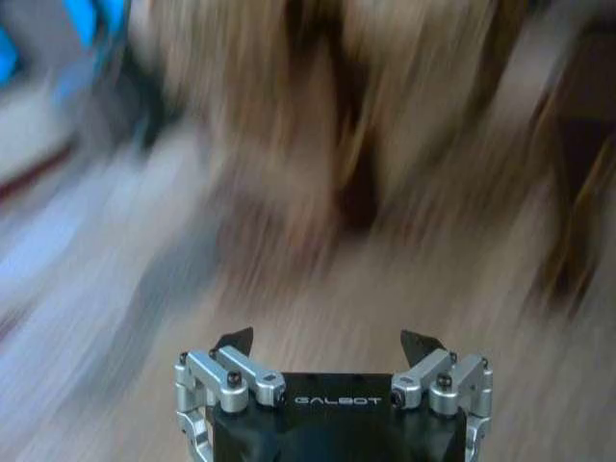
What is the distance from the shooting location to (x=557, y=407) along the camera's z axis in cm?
53.9

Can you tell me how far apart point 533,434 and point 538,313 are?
158 millimetres

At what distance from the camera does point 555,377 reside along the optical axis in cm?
56.0

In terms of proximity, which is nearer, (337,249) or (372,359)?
(372,359)

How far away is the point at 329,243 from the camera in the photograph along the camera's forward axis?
2.466ft

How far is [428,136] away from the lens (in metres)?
0.840

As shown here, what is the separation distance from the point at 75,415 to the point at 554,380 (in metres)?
0.972

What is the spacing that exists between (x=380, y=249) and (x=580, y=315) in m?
0.367

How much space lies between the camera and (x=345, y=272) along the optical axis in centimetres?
69.9

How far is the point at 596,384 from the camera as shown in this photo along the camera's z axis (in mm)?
543

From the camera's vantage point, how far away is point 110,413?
0.689 m

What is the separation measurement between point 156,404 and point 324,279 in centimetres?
43.4

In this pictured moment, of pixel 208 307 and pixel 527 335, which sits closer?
pixel 527 335

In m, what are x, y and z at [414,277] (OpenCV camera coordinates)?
(0.215, 0.069, 0.658)

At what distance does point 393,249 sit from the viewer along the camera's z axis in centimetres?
70.9

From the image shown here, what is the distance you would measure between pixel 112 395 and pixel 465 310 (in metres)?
0.791

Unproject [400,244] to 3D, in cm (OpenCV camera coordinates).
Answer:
(20.1, 1.9, 70.9)

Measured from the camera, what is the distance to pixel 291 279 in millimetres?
742

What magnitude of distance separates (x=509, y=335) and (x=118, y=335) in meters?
0.892

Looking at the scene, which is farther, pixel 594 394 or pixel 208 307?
pixel 208 307

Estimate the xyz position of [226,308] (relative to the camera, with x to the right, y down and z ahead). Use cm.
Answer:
(-20.9, 13.7, 76.5)
